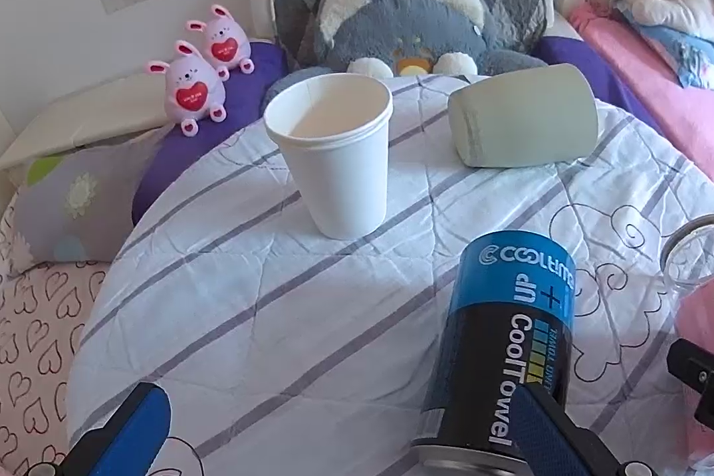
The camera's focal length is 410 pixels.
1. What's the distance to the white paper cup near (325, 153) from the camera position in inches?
Looks like 8.2in.
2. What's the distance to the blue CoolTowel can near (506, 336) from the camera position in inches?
Looks like 6.0in.
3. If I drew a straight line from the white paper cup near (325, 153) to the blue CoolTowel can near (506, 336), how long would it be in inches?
Around 5.0in, point to point.
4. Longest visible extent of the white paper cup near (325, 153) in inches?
I'd say 4.0in.
